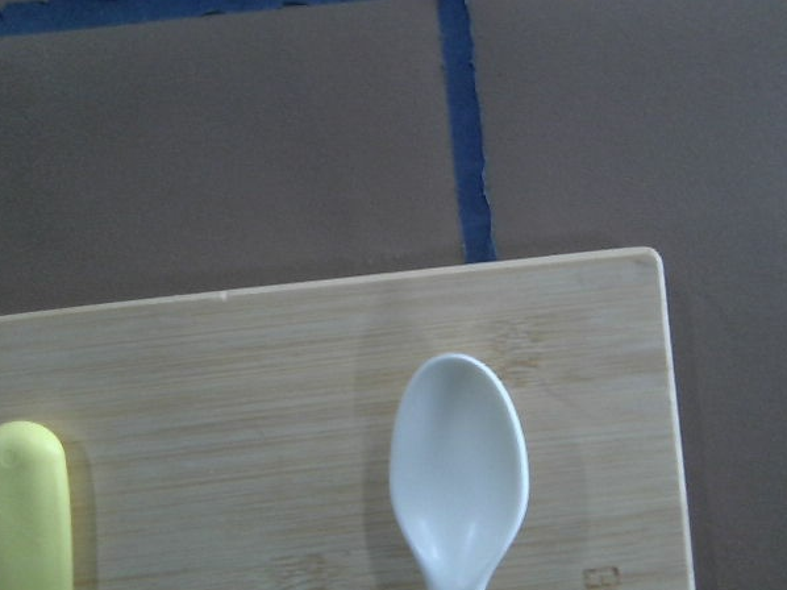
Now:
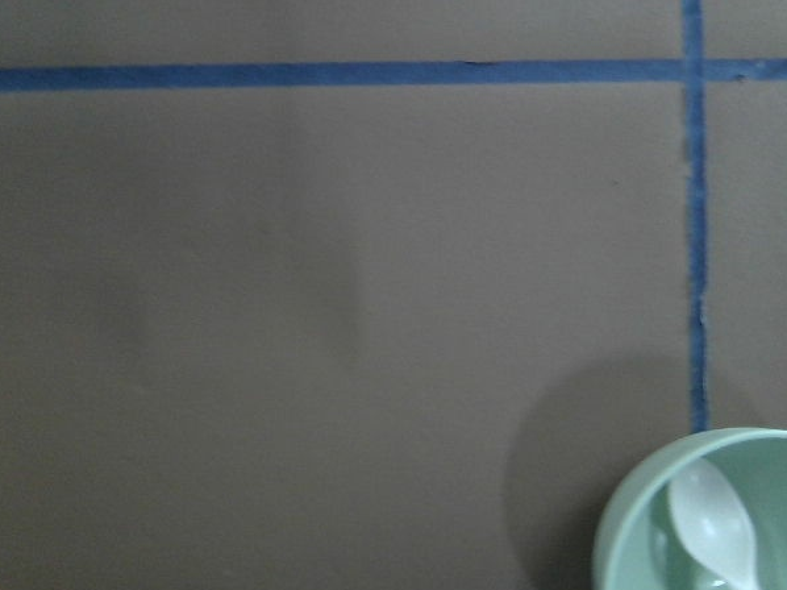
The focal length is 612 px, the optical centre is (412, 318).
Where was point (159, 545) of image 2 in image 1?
out of view
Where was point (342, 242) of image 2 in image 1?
out of view
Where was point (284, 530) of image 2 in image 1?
out of view
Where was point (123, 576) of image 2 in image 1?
out of view
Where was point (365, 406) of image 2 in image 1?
out of view
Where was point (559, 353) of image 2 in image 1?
out of view
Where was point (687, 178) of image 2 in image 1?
out of view
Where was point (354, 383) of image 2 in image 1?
out of view
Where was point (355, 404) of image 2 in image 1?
out of view
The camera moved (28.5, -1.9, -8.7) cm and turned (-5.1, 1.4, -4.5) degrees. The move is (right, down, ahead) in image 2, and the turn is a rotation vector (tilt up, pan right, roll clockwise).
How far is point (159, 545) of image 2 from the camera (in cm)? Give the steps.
Same point in image 1: out of view, so can't triangulate
Depth ≈ 28.4 cm
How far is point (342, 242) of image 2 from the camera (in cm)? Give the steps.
Same point in image 1: out of view, so can't triangulate
Depth ≈ 27.7 cm
